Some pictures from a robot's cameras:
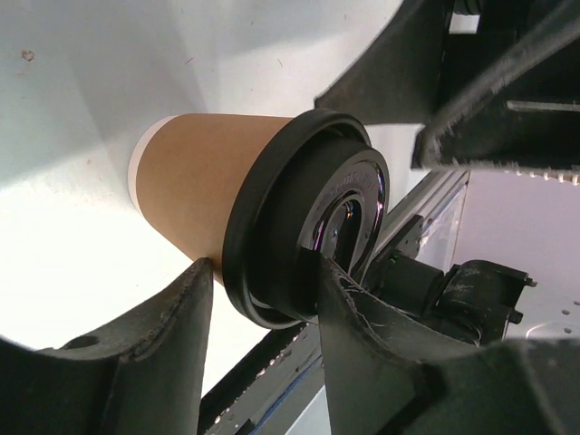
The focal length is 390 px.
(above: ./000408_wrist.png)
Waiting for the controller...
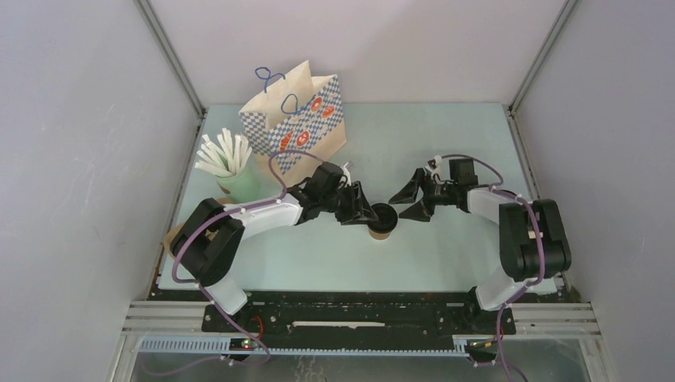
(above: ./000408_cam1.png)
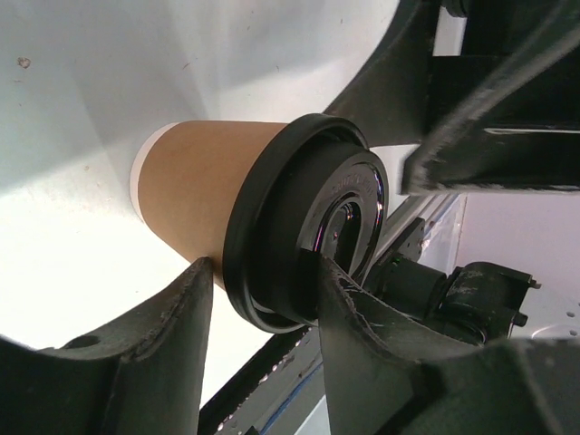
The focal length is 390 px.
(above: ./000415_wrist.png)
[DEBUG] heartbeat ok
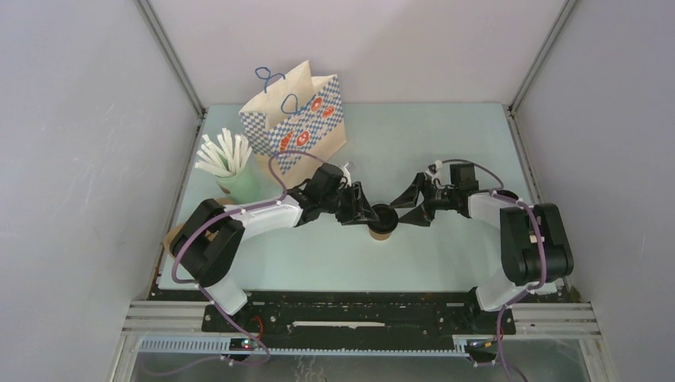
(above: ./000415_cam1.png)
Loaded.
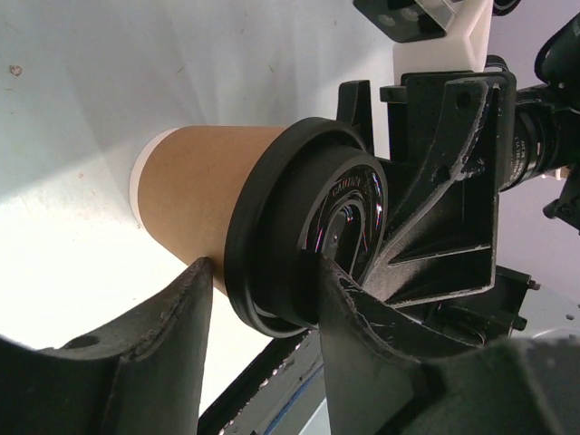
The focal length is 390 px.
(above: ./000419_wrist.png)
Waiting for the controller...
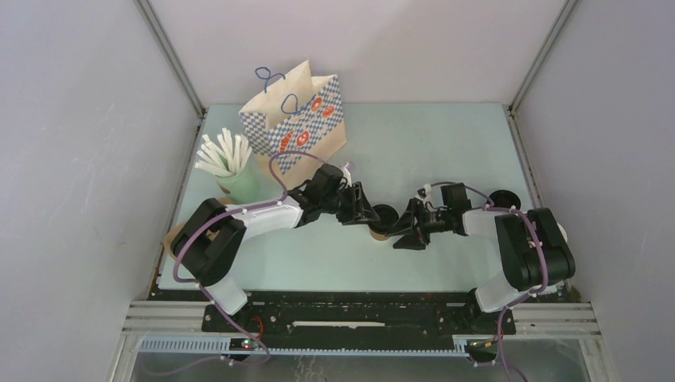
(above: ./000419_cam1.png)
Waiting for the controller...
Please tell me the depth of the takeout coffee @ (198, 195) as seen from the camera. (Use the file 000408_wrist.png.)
136 mm
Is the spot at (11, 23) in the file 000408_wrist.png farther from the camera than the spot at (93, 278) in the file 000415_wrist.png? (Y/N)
N
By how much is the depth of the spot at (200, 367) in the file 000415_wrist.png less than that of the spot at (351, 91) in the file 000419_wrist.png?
112 mm
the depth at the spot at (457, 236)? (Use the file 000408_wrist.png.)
749 mm
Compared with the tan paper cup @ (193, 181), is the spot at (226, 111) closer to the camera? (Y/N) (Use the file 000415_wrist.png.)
N
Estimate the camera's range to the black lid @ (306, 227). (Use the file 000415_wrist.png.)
125 mm
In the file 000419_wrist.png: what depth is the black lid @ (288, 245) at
122 mm
